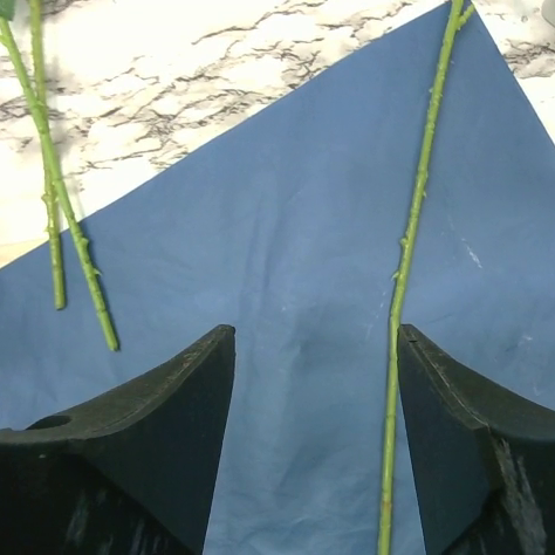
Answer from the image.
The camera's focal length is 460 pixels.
Sideways direction for the blue paper located at (x=268, y=233) to reach alignment with the gripper, in image terms: right.
In image terms, the vertical direction the long green stem located at (x=459, y=16) must move to reach the blue paper located at (x=268, y=233) is down.
Horizontally, the long green stem located at (x=459, y=16) falls on this side of the gripper in the photo: right
